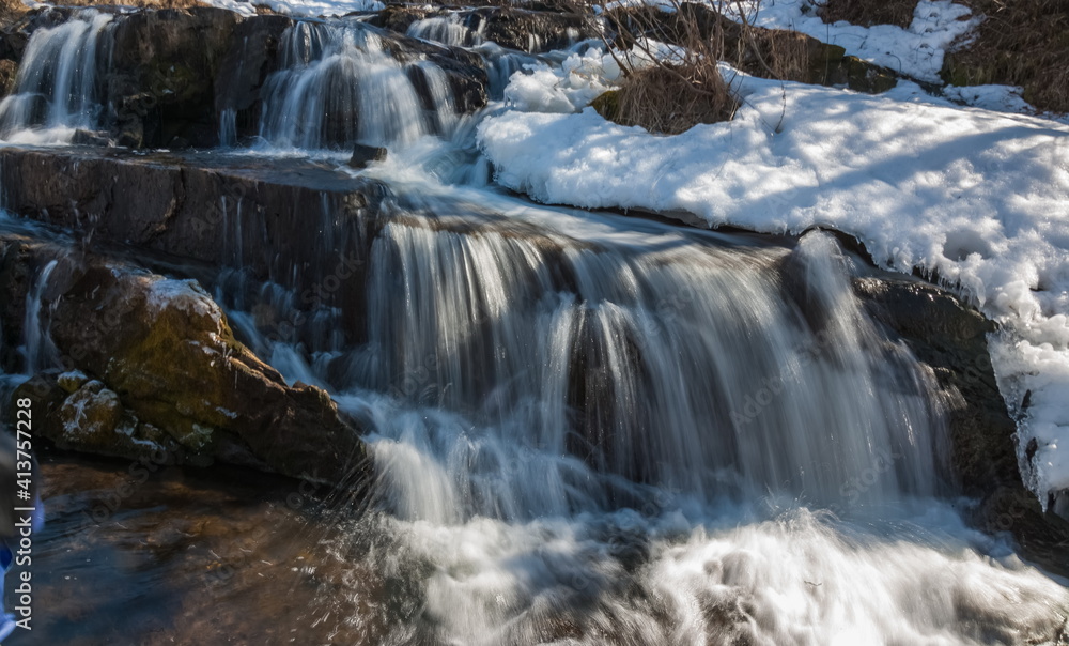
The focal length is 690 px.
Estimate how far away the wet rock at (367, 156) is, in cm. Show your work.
Edge pixels: (351, 156), (386, 155)
True span ≈ 34.1 cm
Span in the image = √((386 - 351)² + (156 - 155)²) = 35 px
Depth = focal length × true span / span in the image = 690 × 34.1 / 35 = 672.3 cm
